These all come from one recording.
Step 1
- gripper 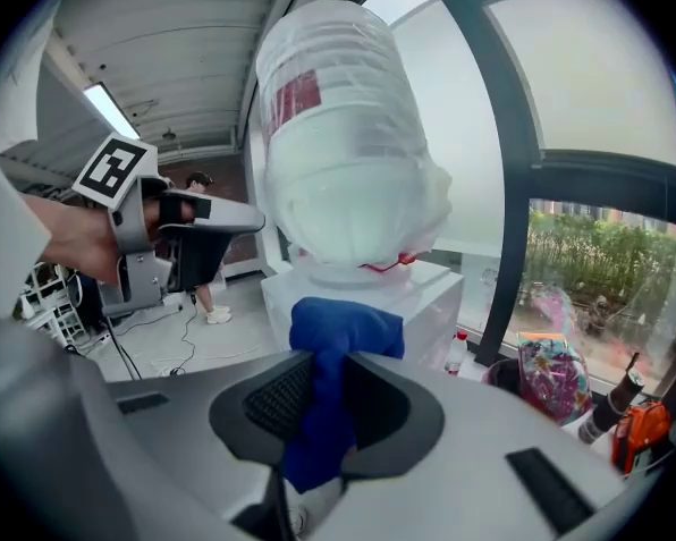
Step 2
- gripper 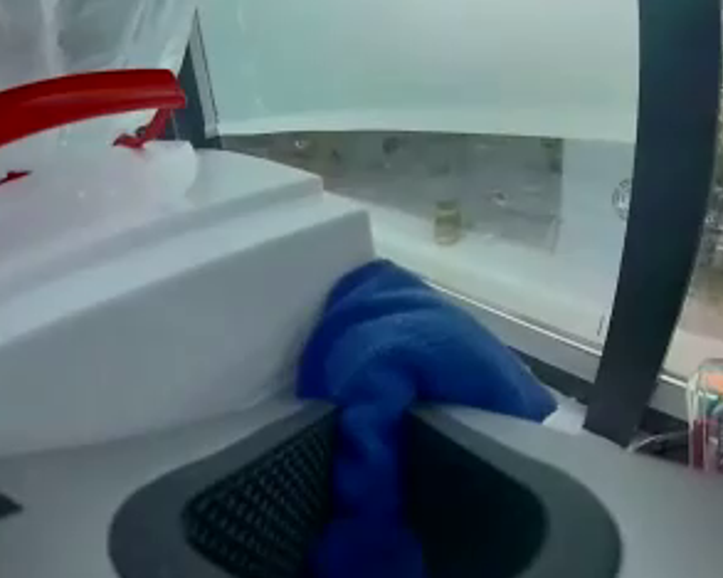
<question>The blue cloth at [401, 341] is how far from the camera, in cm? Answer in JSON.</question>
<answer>{"result_cm": 11.4}</answer>
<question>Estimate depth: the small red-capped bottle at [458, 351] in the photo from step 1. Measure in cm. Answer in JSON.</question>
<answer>{"result_cm": 44.7}</answer>
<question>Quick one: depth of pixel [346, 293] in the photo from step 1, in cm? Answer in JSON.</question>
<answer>{"result_cm": 22.9}</answer>
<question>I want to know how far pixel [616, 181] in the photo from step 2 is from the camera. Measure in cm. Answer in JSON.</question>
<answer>{"result_cm": 76.7}</answer>
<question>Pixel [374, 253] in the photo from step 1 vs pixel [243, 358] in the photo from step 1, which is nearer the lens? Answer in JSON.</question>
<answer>{"result": "pixel [374, 253] in the photo from step 1"}</answer>
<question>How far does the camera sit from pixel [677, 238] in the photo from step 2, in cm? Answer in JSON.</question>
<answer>{"result_cm": 31.4}</answer>
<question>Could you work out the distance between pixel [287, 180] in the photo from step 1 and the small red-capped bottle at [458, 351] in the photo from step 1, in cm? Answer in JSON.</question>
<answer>{"result_cm": 62.7}</answer>
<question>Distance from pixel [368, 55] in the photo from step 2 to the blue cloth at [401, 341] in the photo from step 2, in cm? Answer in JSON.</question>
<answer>{"result_cm": 75.9}</answer>
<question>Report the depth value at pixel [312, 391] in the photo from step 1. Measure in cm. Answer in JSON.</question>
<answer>{"result_cm": 9.4}</answer>
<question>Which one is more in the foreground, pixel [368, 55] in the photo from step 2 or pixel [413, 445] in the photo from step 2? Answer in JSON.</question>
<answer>{"result": "pixel [413, 445] in the photo from step 2"}</answer>
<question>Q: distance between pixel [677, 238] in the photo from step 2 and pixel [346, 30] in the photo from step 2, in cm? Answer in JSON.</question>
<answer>{"result_cm": 74.0}</answer>
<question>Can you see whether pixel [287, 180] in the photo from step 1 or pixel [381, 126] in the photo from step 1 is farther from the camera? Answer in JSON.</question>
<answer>{"result": "pixel [287, 180] in the photo from step 1"}</answer>
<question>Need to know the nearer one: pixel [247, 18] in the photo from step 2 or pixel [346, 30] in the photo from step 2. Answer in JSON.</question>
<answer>{"result": "pixel [346, 30] in the photo from step 2"}</answer>
